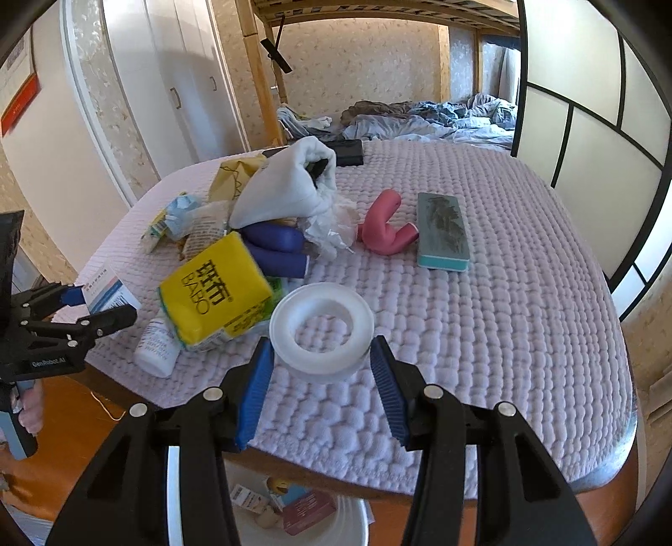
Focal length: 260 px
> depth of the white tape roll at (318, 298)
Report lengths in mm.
137 millimetres
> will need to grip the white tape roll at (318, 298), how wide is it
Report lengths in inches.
2.0 inches
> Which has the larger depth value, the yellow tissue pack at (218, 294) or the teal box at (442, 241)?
the teal box
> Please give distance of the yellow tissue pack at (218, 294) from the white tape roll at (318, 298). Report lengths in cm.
8.0 centimetres
